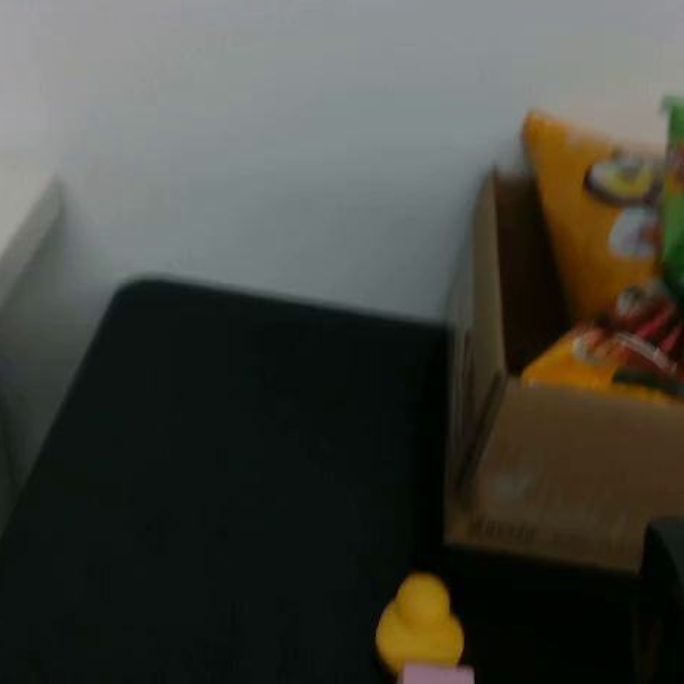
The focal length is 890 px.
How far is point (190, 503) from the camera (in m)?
0.54
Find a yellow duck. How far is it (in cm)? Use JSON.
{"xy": [417, 630], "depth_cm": 46.9}
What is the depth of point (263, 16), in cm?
55.3
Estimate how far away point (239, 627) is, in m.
0.48
